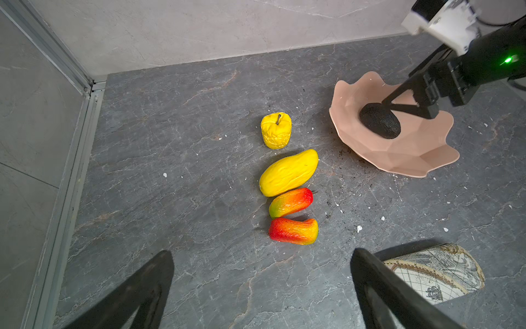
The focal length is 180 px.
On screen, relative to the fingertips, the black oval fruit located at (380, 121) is higher.
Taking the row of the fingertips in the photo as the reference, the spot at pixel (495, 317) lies below it.
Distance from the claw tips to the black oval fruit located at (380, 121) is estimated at 0.409 m.
